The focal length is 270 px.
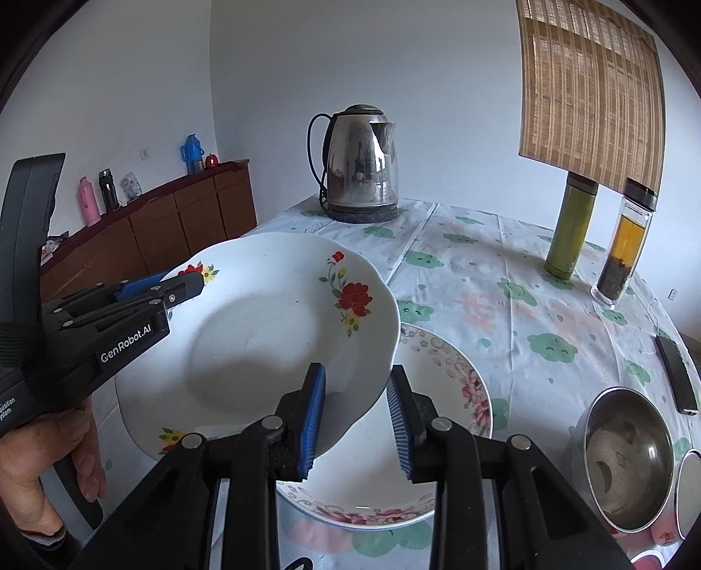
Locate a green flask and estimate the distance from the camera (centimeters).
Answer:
[570, 228], 32.7 centimeters

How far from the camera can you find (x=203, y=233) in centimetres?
185.7

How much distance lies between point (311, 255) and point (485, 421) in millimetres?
169

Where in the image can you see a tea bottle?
(624, 250)

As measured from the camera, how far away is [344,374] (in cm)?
13.3

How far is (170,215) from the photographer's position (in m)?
1.521

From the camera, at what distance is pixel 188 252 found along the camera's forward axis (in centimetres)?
177.0

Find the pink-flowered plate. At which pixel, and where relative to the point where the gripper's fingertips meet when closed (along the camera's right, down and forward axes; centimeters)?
(443, 377), offset (7.3, 2.6, 7.9)

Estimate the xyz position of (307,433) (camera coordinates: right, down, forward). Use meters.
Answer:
(-0.014, 0.040, 0.074)

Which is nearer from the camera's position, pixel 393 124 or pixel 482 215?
pixel 393 124

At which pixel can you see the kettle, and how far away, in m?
(364,162), 0.488 m

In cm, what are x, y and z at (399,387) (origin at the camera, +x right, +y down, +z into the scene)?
(1.7, 3.2, 9.7)

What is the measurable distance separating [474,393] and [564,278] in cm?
35.6

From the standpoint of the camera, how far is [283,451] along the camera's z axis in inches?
2.65

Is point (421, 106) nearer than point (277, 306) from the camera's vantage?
No

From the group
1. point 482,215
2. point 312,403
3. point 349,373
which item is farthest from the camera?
point 482,215

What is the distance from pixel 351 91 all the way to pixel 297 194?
3.172 ft

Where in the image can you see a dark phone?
(677,377)

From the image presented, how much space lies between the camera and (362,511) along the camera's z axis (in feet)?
0.419

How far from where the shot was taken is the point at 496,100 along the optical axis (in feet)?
3.601

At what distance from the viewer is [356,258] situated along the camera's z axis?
0.575 feet

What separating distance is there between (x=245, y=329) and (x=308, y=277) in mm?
56
